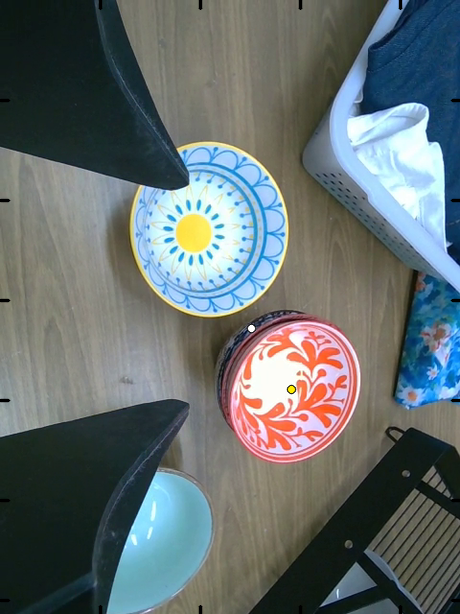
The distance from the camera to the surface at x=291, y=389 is 33.5 cm.
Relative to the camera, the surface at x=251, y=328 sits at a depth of 29.2 cm.
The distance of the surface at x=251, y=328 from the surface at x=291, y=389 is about 8.0 cm.
